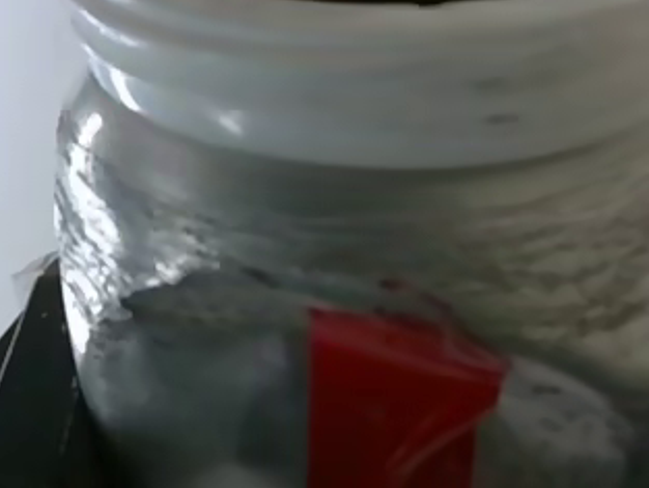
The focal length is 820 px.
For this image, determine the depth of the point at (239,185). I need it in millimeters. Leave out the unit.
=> 54
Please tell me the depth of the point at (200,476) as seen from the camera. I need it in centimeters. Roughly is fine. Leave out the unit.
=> 6
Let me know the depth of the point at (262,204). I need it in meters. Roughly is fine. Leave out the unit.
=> 0.05
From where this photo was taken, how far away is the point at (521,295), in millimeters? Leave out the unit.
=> 57
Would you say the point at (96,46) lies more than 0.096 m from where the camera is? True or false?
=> false
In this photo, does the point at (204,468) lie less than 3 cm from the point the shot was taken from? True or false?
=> false
